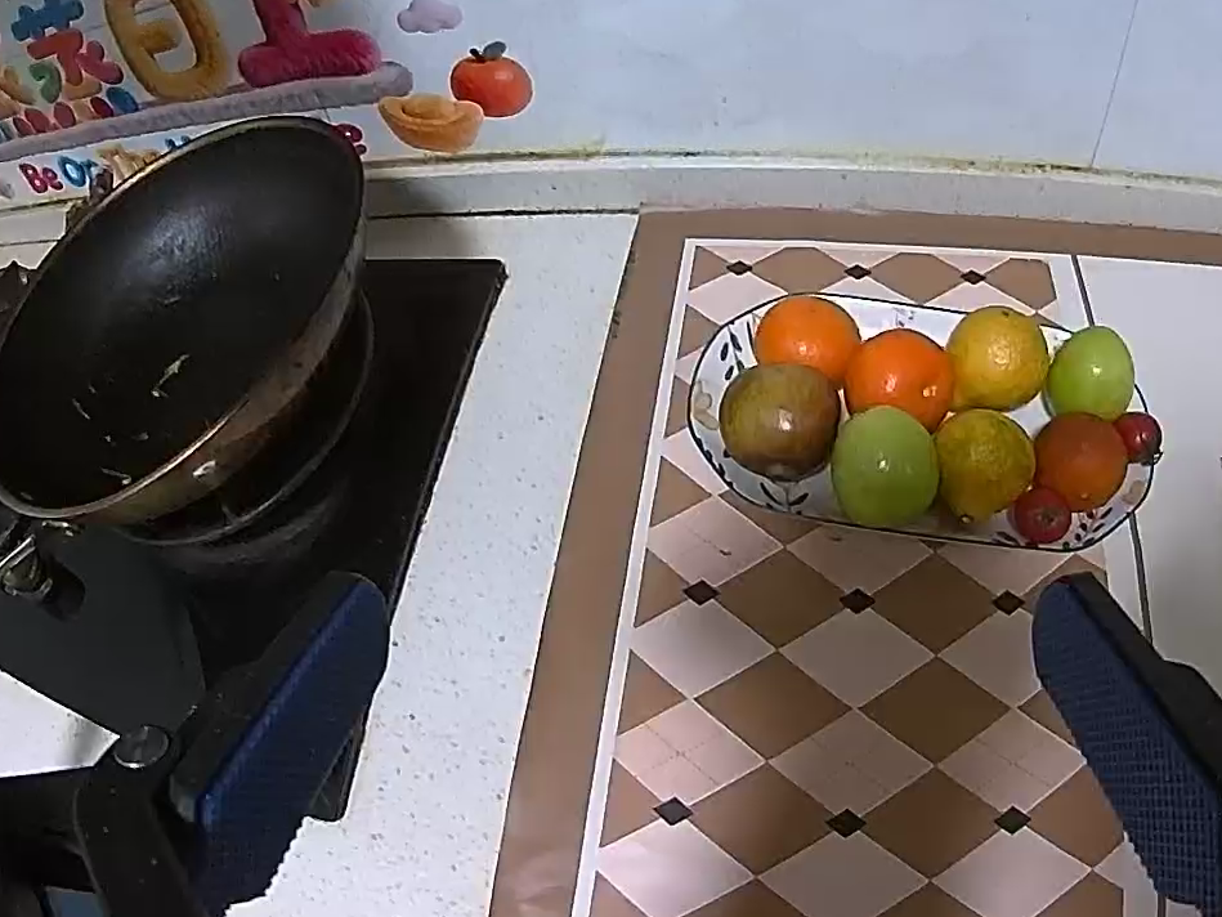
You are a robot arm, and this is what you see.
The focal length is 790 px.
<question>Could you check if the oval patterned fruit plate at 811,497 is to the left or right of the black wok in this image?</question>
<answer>Right</answer>
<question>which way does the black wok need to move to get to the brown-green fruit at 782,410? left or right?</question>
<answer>Right</answer>
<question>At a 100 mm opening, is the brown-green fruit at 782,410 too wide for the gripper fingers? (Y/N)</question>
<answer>N</answer>
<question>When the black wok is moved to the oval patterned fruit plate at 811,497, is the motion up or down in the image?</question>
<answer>Down</answer>
